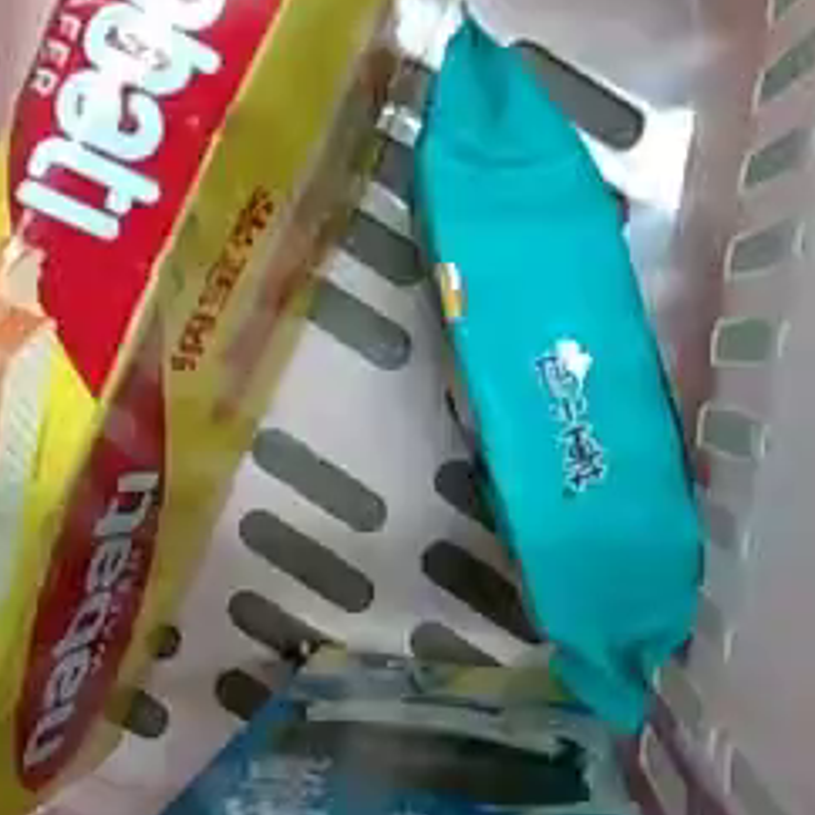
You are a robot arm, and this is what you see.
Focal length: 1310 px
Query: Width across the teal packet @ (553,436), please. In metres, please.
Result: 0.037 m
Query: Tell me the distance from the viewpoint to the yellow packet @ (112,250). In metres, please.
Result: 0.192 m
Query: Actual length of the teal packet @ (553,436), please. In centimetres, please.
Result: 13.1 cm
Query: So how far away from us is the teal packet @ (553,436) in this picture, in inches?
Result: 9.5 in
